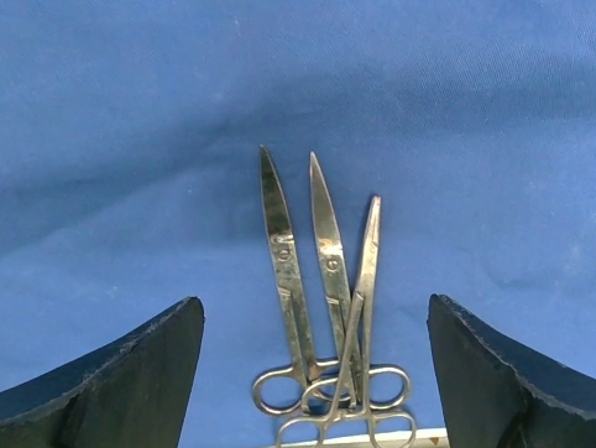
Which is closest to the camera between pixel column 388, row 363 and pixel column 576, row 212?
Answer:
Pixel column 576, row 212 is closer to the camera.
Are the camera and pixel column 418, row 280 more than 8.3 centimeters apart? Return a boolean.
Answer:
True
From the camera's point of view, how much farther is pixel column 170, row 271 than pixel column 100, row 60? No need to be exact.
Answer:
Depth difference is 4 centimeters.
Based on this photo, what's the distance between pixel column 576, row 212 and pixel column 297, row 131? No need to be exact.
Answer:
That's roughly 12 centimeters.
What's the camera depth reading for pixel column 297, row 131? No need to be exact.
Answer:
Looks like 17 centimeters.
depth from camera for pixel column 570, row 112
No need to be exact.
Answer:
Depth: 17 centimeters.
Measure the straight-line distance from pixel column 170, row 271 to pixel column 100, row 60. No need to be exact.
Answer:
Close to 8 centimeters.
